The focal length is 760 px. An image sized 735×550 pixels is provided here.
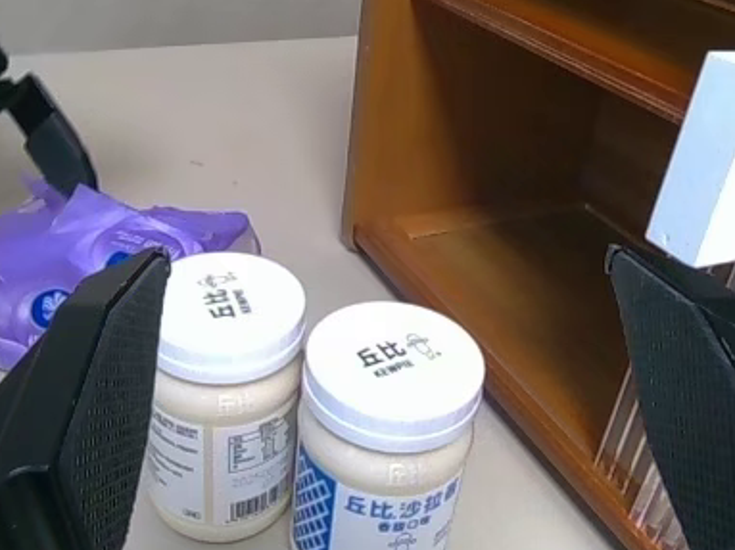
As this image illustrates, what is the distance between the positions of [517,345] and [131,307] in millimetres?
270

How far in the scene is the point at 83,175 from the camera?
1.136ft

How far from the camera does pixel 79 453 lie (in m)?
0.073

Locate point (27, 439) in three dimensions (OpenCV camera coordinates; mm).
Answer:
(-31, 15, 69)

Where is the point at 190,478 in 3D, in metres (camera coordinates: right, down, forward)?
(-0.058, 0.067, 0.250)

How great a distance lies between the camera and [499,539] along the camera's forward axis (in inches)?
11.23

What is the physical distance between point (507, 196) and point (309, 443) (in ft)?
0.860

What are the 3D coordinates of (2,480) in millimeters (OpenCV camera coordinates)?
(-32, 18, 66)

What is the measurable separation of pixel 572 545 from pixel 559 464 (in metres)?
0.029

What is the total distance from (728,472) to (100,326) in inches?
2.67

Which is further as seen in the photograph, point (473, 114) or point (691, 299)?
point (473, 114)

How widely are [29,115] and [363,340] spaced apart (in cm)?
21.6

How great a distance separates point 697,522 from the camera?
0.086 meters

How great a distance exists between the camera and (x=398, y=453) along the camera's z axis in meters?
0.218

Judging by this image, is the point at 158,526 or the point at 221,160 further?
the point at 221,160

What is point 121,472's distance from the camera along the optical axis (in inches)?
3.34

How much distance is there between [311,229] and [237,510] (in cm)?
21.4

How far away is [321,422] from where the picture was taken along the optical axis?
0.221 metres

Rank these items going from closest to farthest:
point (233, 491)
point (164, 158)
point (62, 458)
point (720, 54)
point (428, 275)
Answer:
point (62, 458) → point (720, 54) → point (233, 491) → point (428, 275) → point (164, 158)

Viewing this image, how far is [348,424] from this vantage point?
21.4 centimetres

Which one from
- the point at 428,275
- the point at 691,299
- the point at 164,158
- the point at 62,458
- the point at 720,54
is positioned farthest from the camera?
the point at 164,158

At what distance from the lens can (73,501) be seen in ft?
0.235
